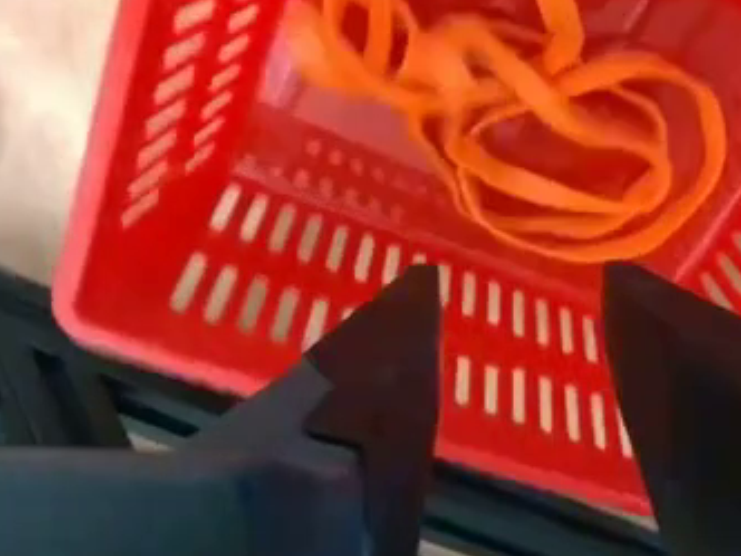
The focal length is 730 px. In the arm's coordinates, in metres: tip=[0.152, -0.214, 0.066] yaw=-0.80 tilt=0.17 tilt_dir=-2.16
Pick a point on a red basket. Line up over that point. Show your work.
Red basket: pixel (262, 204)
Spot straight below the gripper: (485, 123)
Error right in the picture ≈ -0.054 m
Error up in the picture ≈ -0.023 m
Picture right, in the arm's axes = (cos(yaw), sin(yaw)) = (cos(-0.80), sin(-0.80)) = (0.697, -0.717)
Picture up, in the arm's axes = (-sin(yaw), cos(yaw)) = (0.717, 0.697)
Move = error right × picture right + error up × picture up = -0.054 × (0.697, -0.717) + (-0.023) × (0.717, 0.697) = (-0.054, 0.023) m
New position = tip + move = (0.152, -0.214) + (-0.054, 0.023) = (0.098, -0.191) m
Distance to move = √((-0.054)² + 0.023²) = 0.059 m
Lined up to begin with (within 0.02 m)? 0.059 ≥ 0.02, so no
